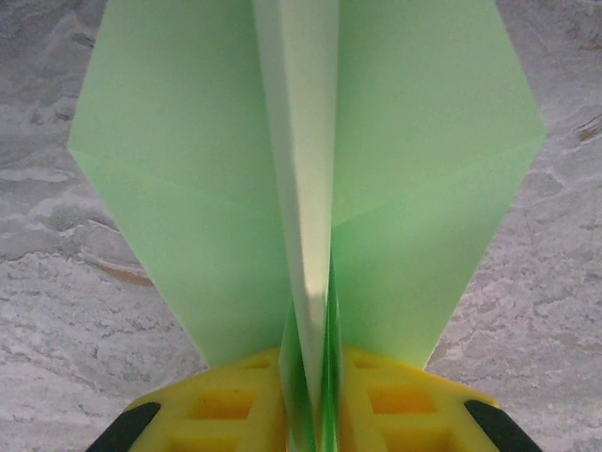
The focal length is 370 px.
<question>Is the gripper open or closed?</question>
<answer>Nearly closed</answer>
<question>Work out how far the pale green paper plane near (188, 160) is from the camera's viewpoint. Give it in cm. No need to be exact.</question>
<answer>8</answer>
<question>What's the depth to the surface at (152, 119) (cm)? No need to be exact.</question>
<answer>8</answer>
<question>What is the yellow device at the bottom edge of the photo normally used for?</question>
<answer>It is normally used for grasping and holding objects.</answer>
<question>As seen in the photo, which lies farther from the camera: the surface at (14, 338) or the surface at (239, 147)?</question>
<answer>surface at (14, 338)</answer>
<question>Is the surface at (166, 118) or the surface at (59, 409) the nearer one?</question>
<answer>surface at (166, 118)</answer>
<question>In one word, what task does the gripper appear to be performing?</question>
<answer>Grasping</answer>
